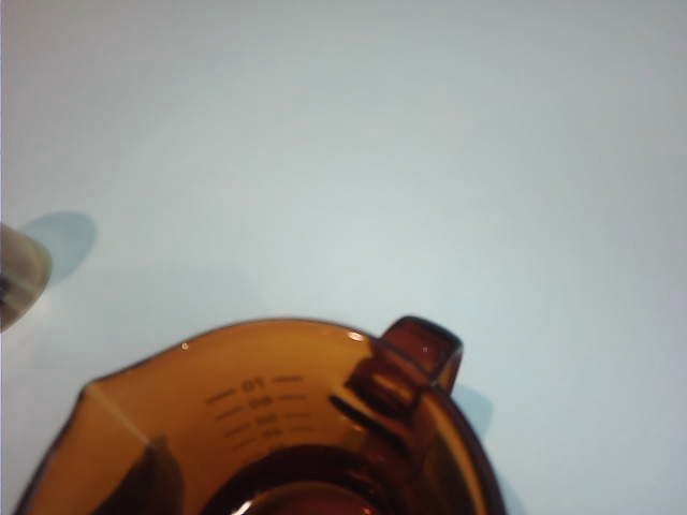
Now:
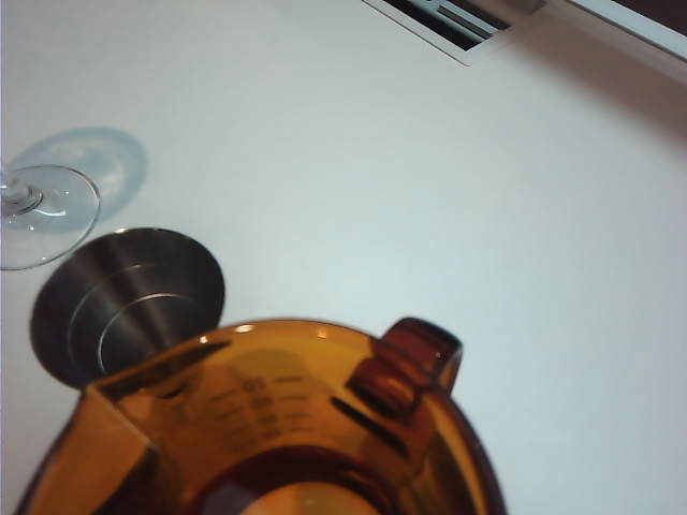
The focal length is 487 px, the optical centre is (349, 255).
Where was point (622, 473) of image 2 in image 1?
[457, 209]
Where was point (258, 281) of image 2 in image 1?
[53, 159]
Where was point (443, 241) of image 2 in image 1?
[260, 78]
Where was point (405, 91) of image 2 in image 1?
out of view
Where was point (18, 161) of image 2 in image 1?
out of view
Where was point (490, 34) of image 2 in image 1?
out of view
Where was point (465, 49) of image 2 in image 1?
out of view
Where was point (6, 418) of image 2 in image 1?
out of view
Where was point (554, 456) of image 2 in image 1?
[373, 215]
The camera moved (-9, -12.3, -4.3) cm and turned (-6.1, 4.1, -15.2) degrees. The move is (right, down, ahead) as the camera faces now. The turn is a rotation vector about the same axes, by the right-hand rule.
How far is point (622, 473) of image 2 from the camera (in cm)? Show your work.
Same point in image 1: (457, 209)
Lens distortion: small
Without the rotation = (457, 209) rotated by (6.1, -4.1, 15.2) degrees = (437, 183)
Disparity in y = 183 - 473 = -290 px
Pixels from centre = 183 - 255 = -72 px
Depth = (focal length · move down - pixels from centre · move ahead) / disparity = (487 · (-12.3) - (-72) · (-4.3)) / (-290) = (-5990.1 - 309.6) / (-290) = -6299.7 / (-290) = 21.7 cm
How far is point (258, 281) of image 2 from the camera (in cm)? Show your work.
Same point in image 1: (53, 159)
Lens distortion: small
Without the rotation = (53, 159) rotated by (6.1, -4.1, 15.2) degrees = (38, 12)
Disparity in y = 12 - 281 = -269 px
Pixels from centre = 12 - 255 = -243 px
Depth = (focal length · move down - pixels from centre · move ahead) / disparity = (487 · (-12.3) - (-243) · (-4.3)) / (-269) = (-5990.1 - 1044.9) / (-269) = -7035 / (-269) = 26.2 cm
